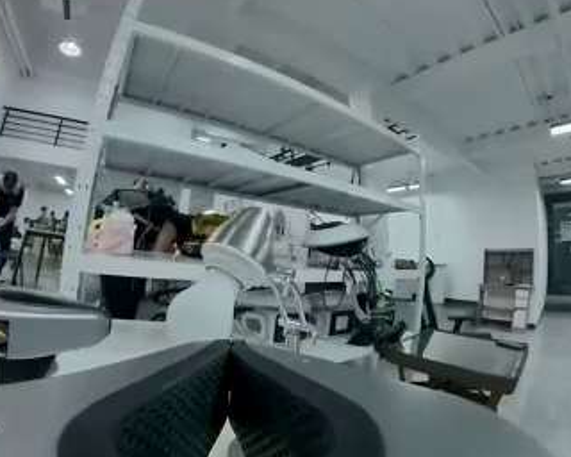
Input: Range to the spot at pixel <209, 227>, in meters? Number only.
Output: 1.207
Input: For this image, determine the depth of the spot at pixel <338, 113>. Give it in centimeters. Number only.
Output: 131.0
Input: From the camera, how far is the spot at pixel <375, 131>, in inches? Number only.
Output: 59.2
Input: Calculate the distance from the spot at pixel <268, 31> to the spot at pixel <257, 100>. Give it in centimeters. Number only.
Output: 89.4
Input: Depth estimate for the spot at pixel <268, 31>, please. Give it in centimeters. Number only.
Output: 166.9
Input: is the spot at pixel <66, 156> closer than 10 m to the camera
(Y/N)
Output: Y
